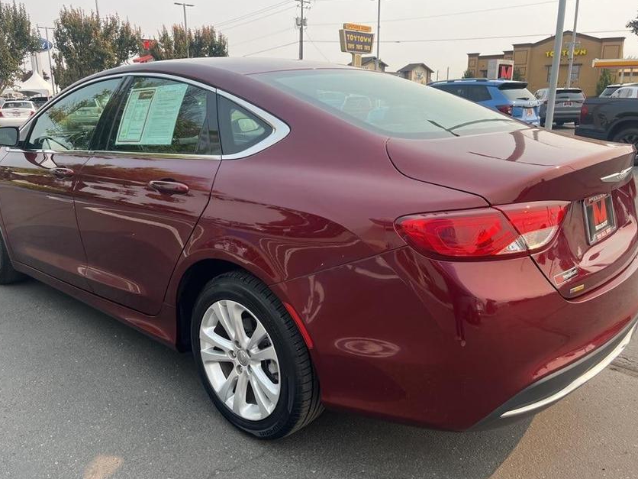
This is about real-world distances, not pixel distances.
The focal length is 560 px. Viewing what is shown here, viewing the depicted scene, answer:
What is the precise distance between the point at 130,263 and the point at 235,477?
1208 millimetres

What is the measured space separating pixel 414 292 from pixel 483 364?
0.31 meters

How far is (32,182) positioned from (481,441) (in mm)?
3014

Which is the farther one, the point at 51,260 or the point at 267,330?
the point at 51,260

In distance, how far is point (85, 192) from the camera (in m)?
3.06

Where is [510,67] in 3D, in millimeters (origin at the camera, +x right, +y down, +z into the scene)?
(10966, -9819, 32409)

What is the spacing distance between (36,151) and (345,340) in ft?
8.79

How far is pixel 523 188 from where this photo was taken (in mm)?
1814

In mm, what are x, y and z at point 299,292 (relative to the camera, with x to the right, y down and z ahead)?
(-72, 193, 2062)

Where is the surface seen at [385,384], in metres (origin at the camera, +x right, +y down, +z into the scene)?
(0.23, 0.51, 1.97)

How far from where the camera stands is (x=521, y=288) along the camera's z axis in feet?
5.83

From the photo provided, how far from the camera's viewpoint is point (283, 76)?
2.67 metres

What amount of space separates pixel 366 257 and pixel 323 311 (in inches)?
10.9

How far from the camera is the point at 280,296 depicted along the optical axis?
83.9 inches

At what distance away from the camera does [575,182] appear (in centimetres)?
196

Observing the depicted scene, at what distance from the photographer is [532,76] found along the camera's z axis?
52.5 meters

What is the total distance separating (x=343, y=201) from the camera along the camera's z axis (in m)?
1.97

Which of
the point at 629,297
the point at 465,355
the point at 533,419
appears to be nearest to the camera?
the point at 465,355

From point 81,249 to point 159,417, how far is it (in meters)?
1.14

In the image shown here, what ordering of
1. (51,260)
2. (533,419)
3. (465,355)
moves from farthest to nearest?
(51,260) → (533,419) → (465,355)

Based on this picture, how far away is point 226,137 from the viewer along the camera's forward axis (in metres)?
2.48

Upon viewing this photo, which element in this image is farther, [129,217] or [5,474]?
[129,217]
